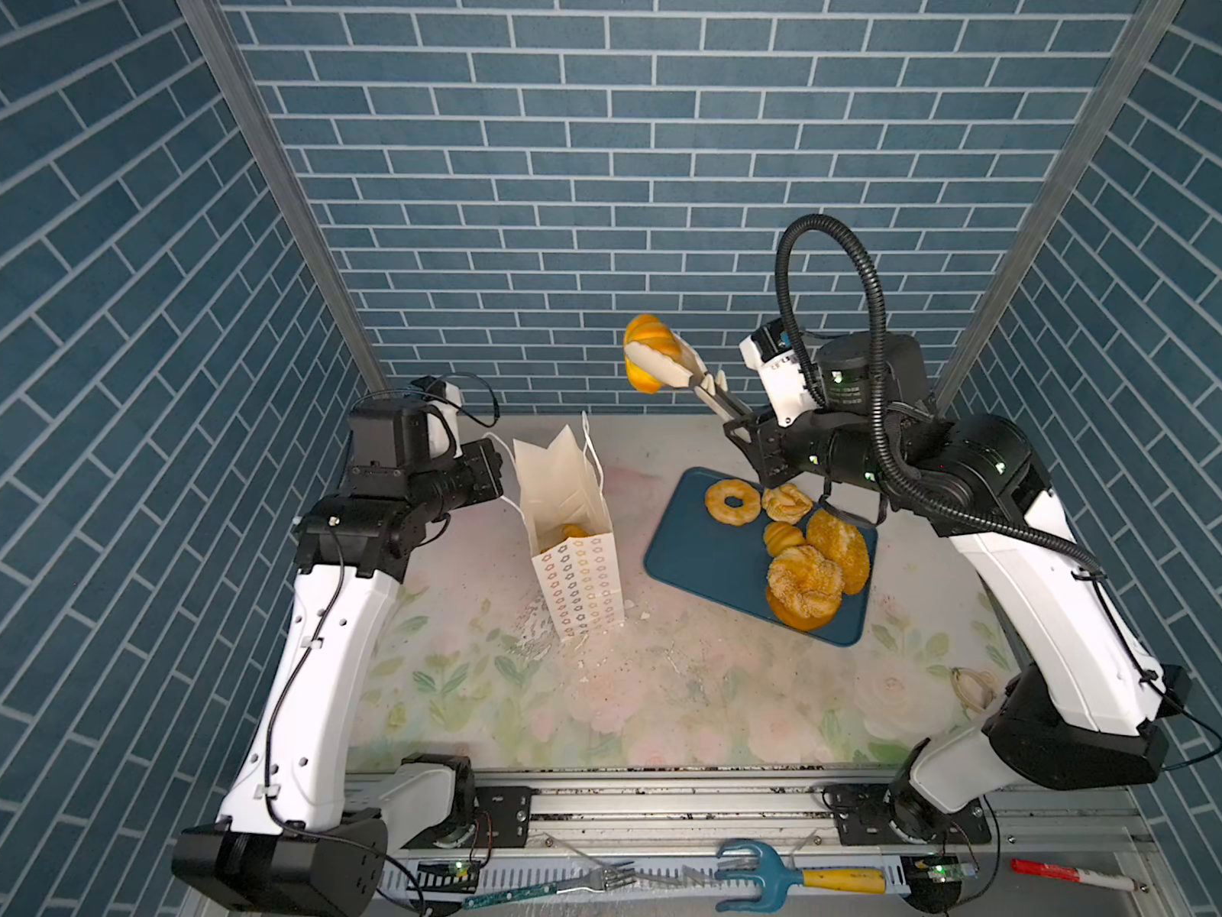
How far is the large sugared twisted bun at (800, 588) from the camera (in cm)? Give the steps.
Edges: (766, 567), (834, 608)
Actual size ≈ 11.8 cm
Size in pixels = √((834 - 766)² + (608 - 567)²) = 79 px
Focal length ≈ 560 px
Distance = focal length · actual size / size in pixels = 560 · 11.8 / 79 = 83.6 cm
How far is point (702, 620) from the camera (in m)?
0.942
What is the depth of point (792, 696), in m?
0.861
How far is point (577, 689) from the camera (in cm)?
86.6
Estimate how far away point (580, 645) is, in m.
0.910
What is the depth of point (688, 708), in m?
0.850
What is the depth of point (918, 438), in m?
0.424
